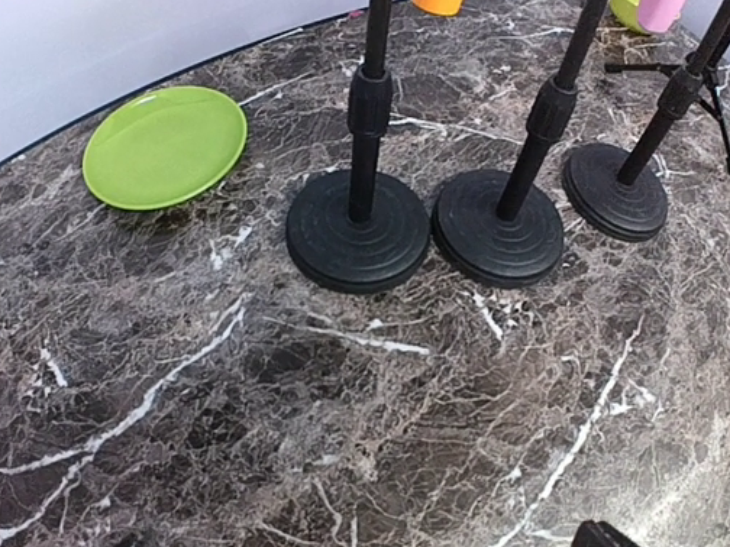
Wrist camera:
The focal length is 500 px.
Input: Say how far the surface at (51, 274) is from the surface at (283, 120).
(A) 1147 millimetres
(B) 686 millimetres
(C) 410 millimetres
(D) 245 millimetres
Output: D
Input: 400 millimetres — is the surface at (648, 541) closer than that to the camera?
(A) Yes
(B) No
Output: A
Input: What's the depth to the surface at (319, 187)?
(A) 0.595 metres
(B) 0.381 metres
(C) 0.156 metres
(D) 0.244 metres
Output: B
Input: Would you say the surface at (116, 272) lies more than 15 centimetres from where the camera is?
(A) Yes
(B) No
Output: A
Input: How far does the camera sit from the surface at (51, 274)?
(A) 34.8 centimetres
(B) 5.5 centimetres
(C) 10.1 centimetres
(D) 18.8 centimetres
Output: A
